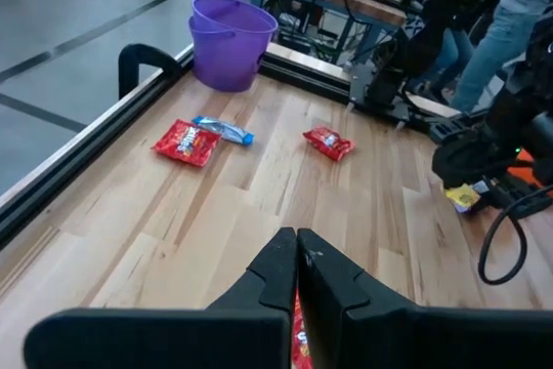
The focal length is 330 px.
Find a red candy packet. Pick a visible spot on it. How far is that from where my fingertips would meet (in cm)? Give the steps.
Where the fingertips would meet: pixel (299, 245), depth ≈ 11.0 cm
Red candy packet: pixel (187, 144), depth ≈ 44.6 cm
Forward = object depth - fingertip depth = 44.6 - 11.0 = 33.6 cm
Right of the fingertips ≈ -11.8 cm
Down from the fingertips ≈ -7.7 cm
Distance = sqrt(forward^2 + right^2 + down^2) = sqrt(33.6^2 + (-11.8)^2 + (-7.7)^2) = 36.4 cm
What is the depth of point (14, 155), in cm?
143.7
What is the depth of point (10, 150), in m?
1.45
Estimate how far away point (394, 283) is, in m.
0.38
